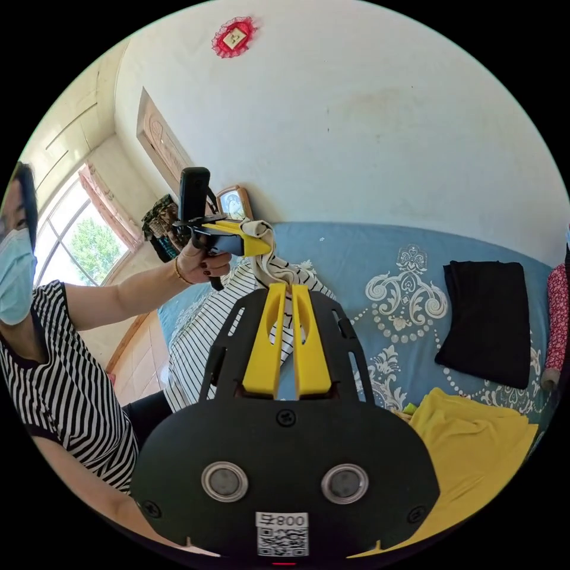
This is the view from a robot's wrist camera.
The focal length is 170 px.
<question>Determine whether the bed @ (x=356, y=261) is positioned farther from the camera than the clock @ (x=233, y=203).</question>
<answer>Nope</answer>
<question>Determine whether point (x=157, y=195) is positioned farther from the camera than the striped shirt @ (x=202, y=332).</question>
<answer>Yep</answer>
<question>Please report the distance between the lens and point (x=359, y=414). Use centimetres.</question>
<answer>4.4 centimetres</answer>
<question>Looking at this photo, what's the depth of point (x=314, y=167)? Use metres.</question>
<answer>0.673 metres</answer>
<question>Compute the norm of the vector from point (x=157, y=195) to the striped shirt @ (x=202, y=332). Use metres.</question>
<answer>3.379 metres</answer>
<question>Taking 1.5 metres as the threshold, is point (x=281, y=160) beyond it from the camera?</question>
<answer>Nope</answer>
